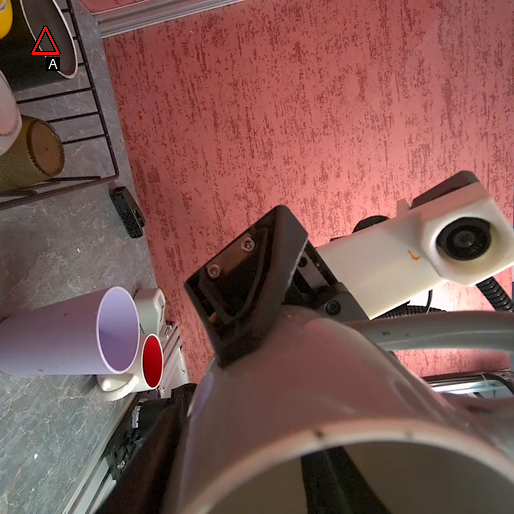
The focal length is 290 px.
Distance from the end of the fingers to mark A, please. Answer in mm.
349
